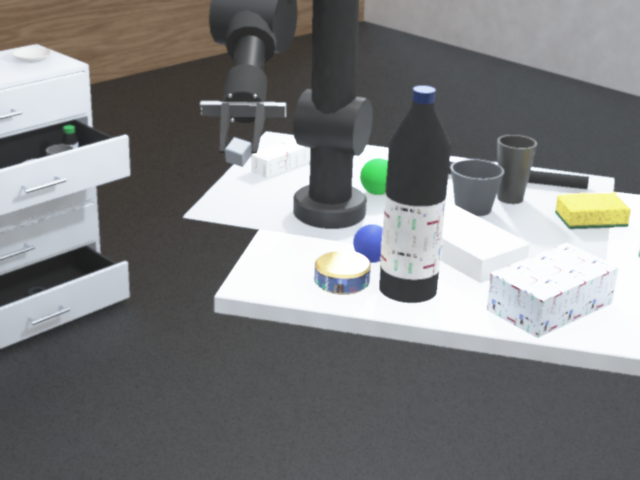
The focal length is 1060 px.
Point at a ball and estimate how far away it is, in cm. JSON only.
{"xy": [369, 242], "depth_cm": 161.8}
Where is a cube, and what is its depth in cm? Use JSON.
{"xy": [238, 152], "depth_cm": 138.7}
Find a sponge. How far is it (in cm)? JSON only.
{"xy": [592, 210], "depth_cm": 178.2}
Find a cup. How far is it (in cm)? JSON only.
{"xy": [475, 185], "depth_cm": 178.7}
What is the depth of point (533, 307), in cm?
145.7
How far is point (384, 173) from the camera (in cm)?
185.2
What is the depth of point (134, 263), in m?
3.407
